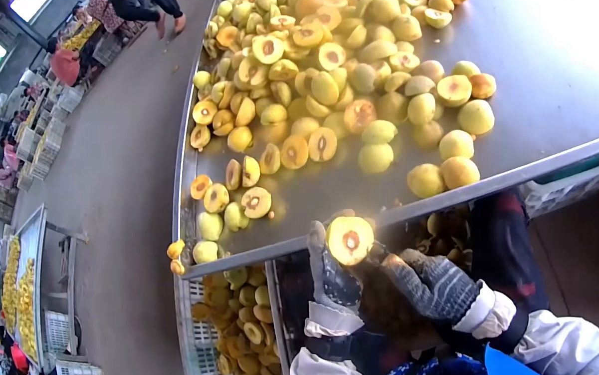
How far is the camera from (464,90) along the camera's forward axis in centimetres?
45.1

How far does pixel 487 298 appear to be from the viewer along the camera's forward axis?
0.870 ft

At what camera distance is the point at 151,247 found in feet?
4.53

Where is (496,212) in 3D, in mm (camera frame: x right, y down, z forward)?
(282, 37, 377)

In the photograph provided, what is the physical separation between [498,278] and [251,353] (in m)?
0.67

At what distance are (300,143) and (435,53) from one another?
0.35 metres

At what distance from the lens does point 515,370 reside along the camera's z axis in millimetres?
209

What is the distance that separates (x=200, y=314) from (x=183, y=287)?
94mm

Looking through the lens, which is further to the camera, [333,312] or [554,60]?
[554,60]

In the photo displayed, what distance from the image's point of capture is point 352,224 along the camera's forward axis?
38.4cm

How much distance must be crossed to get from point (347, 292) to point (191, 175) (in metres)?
0.51

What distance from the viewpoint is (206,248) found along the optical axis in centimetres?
61.2

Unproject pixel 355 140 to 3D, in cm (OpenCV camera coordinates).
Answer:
(10.5, -8.9, 57.4)

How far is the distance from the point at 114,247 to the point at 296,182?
1.35m

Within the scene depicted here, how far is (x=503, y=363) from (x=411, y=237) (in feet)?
1.36

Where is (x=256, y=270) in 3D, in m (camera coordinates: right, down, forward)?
(-0.117, 0.211, 0.778)

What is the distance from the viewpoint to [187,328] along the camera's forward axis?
0.79 meters

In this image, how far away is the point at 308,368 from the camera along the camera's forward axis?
323mm

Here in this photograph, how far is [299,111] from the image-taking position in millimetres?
644

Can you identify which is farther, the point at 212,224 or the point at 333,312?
the point at 212,224

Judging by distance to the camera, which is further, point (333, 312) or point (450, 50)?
point (450, 50)
